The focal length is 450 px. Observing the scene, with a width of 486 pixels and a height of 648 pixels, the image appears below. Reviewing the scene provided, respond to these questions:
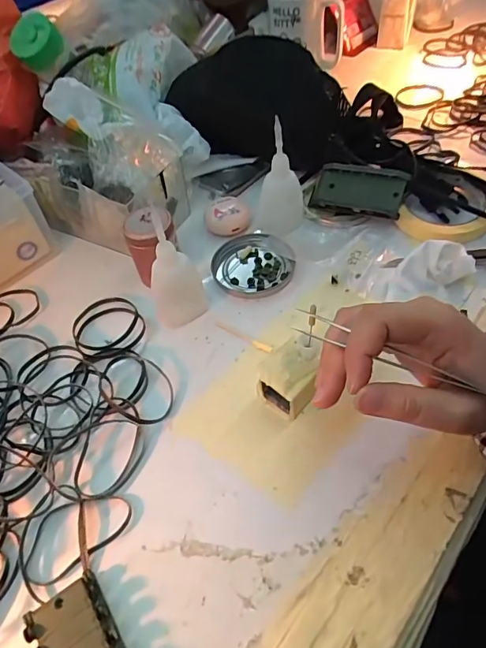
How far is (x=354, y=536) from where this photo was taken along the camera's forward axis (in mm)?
286

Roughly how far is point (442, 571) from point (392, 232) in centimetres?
29.5

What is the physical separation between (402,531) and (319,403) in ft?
0.355

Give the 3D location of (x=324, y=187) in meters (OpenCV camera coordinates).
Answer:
(0.086, -0.144, 0.476)

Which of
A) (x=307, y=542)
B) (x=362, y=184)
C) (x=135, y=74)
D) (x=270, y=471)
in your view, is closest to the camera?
(x=307, y=542)

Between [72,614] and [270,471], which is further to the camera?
[270,471]

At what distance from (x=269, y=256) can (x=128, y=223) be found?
0.451 feet

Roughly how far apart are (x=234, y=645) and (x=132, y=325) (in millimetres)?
259

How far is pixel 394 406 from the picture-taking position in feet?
0.757

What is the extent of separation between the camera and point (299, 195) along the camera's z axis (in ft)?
1.456

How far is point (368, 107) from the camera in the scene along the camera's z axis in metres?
0.578

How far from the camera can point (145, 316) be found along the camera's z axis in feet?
1.350

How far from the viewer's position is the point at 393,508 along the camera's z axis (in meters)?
0.293

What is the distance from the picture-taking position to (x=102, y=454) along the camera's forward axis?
33.8 centimetres

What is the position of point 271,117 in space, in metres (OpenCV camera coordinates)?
(0.035, -0.254, 0.553)

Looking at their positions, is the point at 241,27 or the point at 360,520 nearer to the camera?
the point at 360,520

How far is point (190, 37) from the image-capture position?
0.588 meters

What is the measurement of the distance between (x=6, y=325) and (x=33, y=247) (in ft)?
0.302

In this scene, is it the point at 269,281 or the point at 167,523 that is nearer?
the point at 167,523

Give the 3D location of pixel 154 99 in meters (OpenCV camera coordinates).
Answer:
(-0.102, -0.258, 0.519)

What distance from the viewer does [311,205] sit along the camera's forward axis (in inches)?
19.19

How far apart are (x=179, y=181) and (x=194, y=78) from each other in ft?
0.557

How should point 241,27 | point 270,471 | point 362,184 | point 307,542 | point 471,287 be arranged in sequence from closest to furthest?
point 307,542 < point 270,471 < point 471,287 < point 362,184 < point 241,27
